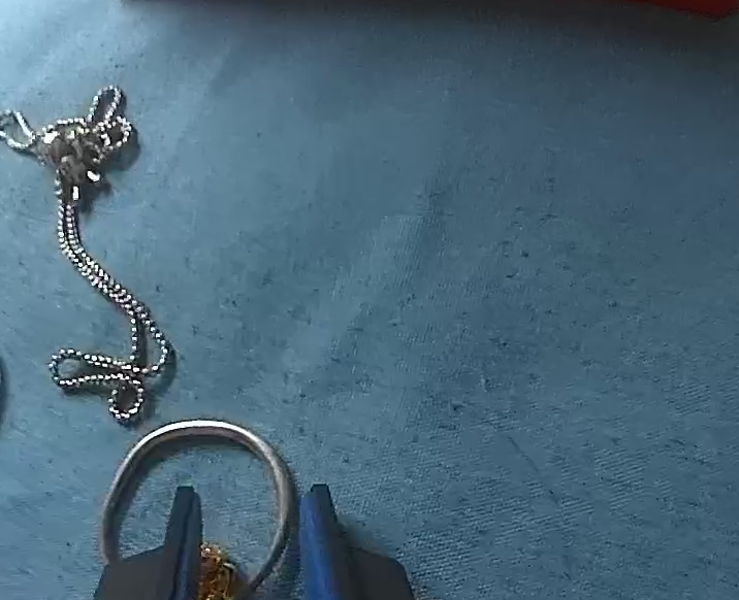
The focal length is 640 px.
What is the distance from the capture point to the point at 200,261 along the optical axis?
0.160 metres

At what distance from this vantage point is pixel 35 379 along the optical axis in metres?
0.155

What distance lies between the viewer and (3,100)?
21.2 cm

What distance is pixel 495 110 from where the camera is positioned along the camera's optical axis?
0.535 ft

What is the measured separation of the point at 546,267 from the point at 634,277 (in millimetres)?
21

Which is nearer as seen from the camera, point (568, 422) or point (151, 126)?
point (568, 422)

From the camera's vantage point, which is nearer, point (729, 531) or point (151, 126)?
point (729, 531)

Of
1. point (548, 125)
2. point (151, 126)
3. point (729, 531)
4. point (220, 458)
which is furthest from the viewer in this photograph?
point (151, 126)

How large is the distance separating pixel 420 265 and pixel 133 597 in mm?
97

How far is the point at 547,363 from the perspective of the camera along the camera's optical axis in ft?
0.436

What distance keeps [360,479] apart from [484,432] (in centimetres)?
2.8

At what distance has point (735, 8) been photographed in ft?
0.535

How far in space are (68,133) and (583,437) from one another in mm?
174

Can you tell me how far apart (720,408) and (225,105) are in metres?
0.157

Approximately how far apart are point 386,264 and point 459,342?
0.026 m

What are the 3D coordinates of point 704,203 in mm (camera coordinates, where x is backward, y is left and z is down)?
(-141, -84, -24)

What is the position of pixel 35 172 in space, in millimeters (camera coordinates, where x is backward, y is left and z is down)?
(-190, 110, -45)

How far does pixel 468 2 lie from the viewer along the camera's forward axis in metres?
0.184

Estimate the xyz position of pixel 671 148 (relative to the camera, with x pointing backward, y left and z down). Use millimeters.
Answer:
(-149, -80, -39)

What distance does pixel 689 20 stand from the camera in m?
0.166

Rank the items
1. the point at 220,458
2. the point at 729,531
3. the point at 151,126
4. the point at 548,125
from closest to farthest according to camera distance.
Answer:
the point at 729,531, the point at 220,458, the point at 548,125, the point at 151,126

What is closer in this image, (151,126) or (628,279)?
(628,279)

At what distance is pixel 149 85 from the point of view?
0.195m
